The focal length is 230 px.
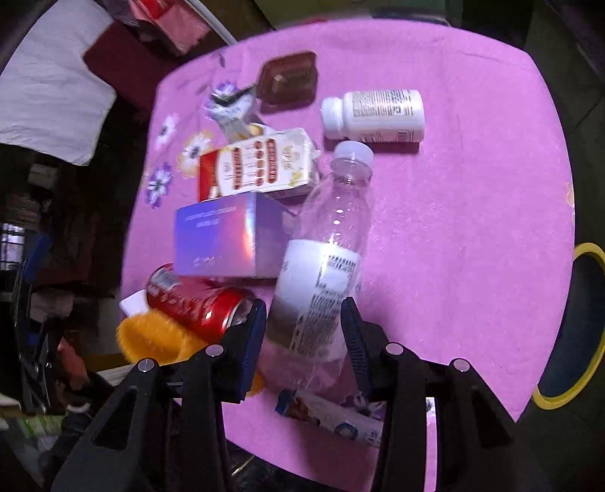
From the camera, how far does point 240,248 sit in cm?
15.1

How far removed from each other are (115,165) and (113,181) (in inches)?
3.77

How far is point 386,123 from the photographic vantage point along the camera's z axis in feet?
0.525

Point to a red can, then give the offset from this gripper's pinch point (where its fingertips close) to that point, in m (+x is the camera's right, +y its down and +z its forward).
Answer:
(196, 307), offset (-0.086, 0.011, 0.046)

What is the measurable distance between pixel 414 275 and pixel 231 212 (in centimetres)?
15.1

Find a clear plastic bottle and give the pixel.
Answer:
(332, 227)

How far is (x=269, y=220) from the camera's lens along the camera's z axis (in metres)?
0.167

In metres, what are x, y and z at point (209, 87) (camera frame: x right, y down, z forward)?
(-0.145, -0.258, 0.285)

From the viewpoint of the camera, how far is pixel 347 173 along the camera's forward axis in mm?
153

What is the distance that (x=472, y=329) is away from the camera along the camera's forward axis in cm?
15.2

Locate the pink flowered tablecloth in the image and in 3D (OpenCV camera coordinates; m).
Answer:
(472,189), at (0.152, -0.053, 0.160)

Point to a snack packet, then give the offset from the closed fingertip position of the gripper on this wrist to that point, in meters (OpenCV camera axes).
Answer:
(328, 416), offset (0.023, 0.106, 0.032)

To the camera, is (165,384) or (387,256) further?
(387,256)

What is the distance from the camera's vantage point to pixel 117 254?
47.58 inches

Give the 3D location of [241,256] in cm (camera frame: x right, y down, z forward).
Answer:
(-3.9, 0.5, 15.1)

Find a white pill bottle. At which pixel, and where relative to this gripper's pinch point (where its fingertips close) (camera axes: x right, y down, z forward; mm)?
[374,113], offset (58, -145, 28)

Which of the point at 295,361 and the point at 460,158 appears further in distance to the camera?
the point at 460,158

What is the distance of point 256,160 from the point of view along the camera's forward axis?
0.650ft

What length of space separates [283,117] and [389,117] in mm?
126

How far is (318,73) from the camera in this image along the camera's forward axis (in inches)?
8.50

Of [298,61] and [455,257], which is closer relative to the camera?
[455,257]

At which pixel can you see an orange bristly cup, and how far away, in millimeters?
[151,336], 123 millimeters

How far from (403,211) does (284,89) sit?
18.0cm
